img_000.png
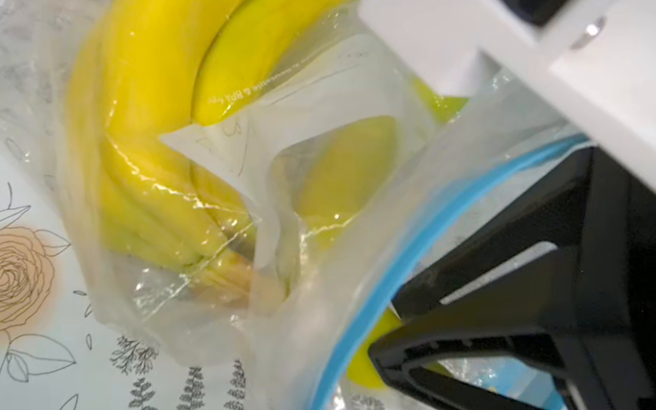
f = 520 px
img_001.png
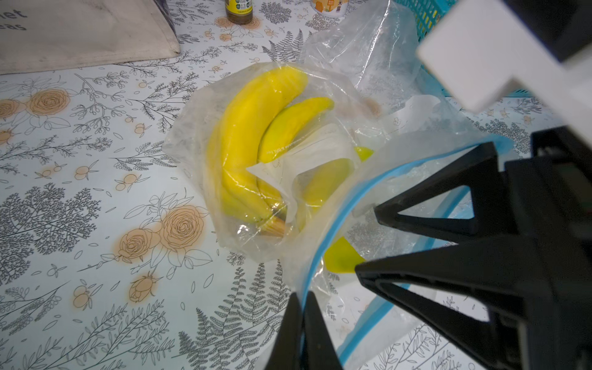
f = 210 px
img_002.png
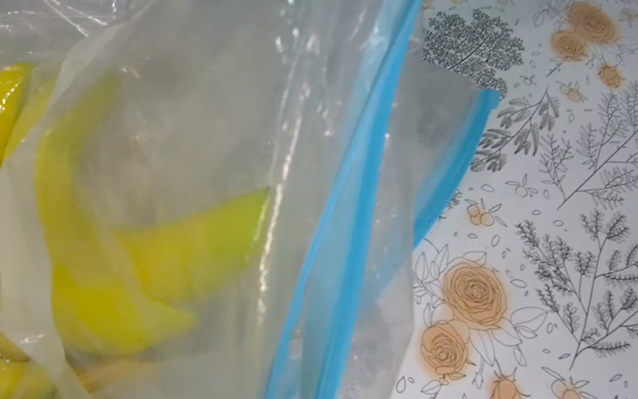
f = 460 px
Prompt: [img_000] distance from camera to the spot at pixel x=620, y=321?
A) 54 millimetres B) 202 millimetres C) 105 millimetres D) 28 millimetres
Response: C)

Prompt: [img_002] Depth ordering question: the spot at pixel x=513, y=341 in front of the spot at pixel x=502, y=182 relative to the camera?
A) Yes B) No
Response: A)

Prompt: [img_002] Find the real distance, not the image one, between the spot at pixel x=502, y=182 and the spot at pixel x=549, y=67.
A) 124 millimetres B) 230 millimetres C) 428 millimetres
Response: A)

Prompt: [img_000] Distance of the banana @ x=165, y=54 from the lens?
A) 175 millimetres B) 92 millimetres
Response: A)

